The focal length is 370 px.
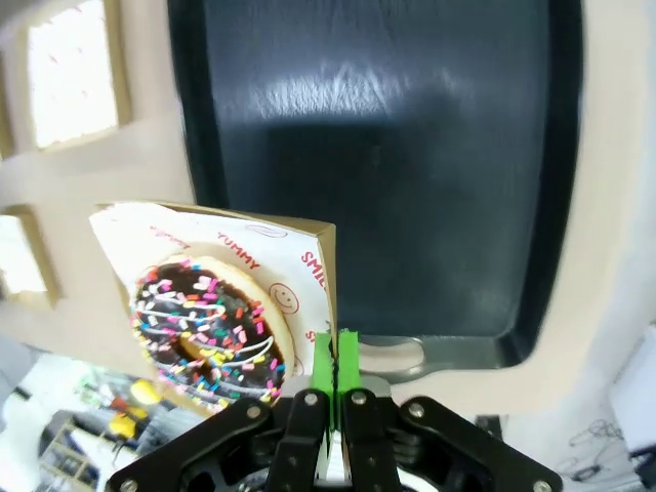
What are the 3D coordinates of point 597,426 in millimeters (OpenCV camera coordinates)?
(1500, 980, 1571)

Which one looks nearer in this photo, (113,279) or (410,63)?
(410,63)

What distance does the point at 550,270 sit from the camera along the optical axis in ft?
0.85

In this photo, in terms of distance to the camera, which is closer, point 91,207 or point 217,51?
point 217,51

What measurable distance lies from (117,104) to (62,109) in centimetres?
9.1

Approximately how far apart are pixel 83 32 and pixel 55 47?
45mm

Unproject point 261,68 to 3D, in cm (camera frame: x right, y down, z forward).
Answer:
(-5.2, -13.5, 24.4)

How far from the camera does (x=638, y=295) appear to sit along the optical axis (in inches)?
45.63

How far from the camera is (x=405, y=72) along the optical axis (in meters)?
0.23

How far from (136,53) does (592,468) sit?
2.95m

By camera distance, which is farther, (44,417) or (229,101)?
(44,417)

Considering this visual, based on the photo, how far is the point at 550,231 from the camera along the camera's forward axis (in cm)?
25.2

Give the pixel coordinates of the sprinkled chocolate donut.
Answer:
(206, 323)

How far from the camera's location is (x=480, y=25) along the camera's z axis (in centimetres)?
20.5

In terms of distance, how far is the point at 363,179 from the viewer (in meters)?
0.27

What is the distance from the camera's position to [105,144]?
0.978ft

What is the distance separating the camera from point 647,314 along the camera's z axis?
1.19m

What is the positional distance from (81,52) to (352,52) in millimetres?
254

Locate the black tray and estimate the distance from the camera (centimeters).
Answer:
(379, 144), 25.8 centimeters
